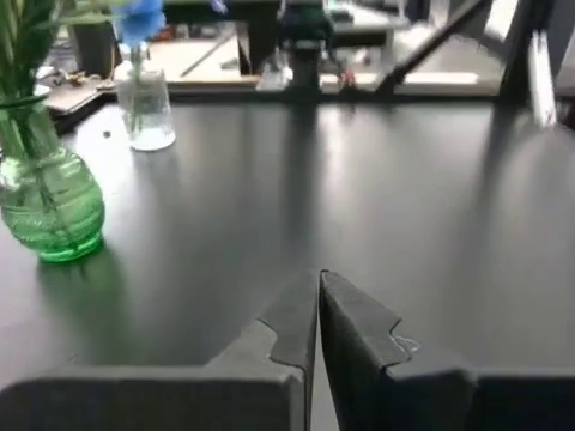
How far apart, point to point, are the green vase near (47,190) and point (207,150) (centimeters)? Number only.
23.6

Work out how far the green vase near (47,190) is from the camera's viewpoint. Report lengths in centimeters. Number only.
29.2

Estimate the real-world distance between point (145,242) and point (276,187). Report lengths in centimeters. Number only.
14.6

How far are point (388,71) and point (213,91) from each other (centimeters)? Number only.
31.0

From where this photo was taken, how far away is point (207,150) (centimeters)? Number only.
50.5

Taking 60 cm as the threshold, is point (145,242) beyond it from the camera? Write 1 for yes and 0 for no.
0

